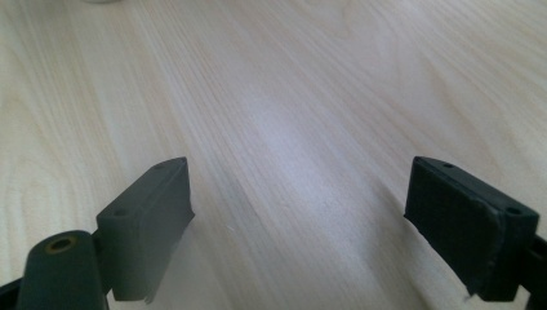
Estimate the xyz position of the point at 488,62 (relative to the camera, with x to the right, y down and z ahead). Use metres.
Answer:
(0.109, -0.046, 0.141)

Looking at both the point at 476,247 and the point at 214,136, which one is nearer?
the point at 476,247

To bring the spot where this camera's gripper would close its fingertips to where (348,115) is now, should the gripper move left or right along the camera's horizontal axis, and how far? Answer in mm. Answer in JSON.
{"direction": "right", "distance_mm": 26}

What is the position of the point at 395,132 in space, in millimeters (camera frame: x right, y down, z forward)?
(54, -10, 124)

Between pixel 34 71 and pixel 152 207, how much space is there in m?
0.13

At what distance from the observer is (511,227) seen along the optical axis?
6.1cm

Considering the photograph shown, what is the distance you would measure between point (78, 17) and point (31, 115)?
67mm

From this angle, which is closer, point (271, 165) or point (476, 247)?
point (476, 247)

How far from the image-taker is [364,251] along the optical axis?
4.06 inches

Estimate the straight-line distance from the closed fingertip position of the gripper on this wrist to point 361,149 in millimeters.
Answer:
32

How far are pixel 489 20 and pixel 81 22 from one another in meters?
0.23

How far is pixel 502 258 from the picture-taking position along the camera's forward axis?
0.06 meters

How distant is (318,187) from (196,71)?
8.3 cm

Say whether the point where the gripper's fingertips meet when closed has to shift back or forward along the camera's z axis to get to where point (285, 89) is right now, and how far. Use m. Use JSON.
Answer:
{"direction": "forward", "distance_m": 0.022}

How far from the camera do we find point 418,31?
0.15m

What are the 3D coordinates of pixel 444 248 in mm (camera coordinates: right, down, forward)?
(48, 26, 78)

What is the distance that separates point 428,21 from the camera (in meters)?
0.15

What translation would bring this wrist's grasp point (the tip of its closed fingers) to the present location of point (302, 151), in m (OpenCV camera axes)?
(0.004, -0.008, 0.008)

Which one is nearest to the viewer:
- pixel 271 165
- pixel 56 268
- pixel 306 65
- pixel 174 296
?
pixel 56 268

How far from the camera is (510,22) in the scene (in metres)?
0.15

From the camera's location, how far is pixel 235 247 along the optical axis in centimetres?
10.4

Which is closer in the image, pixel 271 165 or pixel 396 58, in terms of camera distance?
pixel 271 165

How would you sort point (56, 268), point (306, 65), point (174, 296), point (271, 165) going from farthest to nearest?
point (306, 65), point (271, 165), point (174, 296), point (56, 268)

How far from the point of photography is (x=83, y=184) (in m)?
0.12

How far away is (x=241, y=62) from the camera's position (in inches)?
5.62

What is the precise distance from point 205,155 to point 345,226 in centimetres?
6.4

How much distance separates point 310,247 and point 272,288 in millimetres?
20
